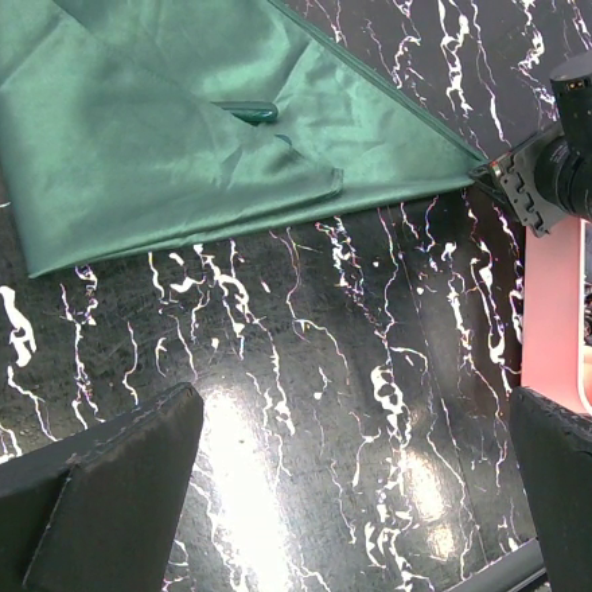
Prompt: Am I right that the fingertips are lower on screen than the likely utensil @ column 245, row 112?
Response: yes

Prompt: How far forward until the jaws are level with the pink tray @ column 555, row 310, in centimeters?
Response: about 24.2 cm

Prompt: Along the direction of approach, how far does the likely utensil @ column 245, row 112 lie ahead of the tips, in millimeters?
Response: about 320 mm

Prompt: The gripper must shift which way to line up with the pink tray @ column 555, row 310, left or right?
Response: right

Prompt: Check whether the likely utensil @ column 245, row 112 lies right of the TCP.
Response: no

